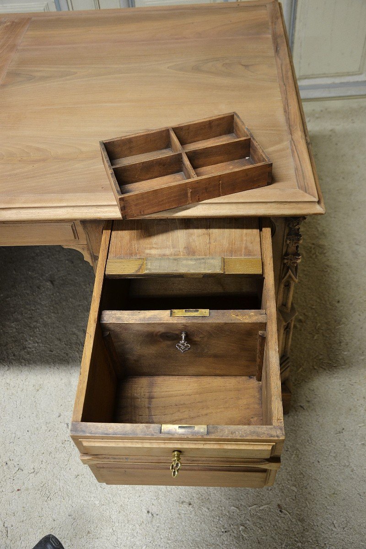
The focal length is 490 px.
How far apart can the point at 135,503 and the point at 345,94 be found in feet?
7.10

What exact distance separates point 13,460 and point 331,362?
982 mm

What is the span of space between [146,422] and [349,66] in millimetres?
2115

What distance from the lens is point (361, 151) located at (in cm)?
220

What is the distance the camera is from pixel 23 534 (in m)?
1.23

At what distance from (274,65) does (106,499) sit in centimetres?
130

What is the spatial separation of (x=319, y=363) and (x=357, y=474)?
13.7 inches

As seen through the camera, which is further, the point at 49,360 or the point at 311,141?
the point at 311,141

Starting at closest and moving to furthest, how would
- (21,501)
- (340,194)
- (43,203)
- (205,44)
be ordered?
1. (43,203)
2. (21,501)
3. (205,44)
4. (340,194)

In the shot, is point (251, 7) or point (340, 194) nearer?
point (251, 7)

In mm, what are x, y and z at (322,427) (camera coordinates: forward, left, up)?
(1370, -393, -432)

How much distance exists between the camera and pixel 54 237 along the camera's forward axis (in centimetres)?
115

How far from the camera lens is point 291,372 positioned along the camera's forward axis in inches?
59.0

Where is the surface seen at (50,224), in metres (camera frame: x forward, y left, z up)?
(1.12, 0.31, 0.12)

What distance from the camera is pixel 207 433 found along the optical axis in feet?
2.63

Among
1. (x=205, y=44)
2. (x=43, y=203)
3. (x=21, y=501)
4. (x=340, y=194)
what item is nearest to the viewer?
(x=43, y=203)

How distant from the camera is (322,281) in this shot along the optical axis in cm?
174

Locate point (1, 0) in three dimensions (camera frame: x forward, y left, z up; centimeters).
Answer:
(228, 85, 129)

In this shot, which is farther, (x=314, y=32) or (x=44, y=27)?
(x=314, y=32)

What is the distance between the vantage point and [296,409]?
1416 millimetres

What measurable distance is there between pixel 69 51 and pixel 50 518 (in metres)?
1.36

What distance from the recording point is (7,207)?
1055 mm

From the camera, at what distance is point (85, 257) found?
123 centimetres
